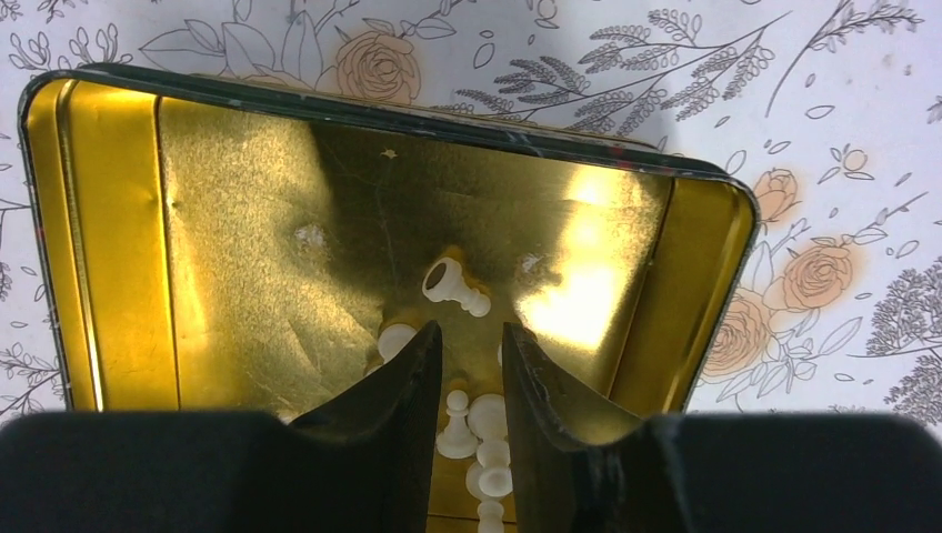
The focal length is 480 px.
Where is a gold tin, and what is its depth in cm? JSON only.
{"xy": [253, 211], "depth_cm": 16.2}
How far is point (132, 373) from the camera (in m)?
0.15
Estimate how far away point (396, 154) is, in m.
0.16
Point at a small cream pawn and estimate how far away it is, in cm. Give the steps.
Location: (442, 283)
Opposite edges: (431, 268), (480, 317)
Apparent size = √((480 - 431)² + (317 - 268)²) = 69 px
Physical size ≈ 2.5 cm
Distance = focal length · physical size / apparent size = 480 · 2.5 / 69 = 17.4 cm
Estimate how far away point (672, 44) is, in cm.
15.1
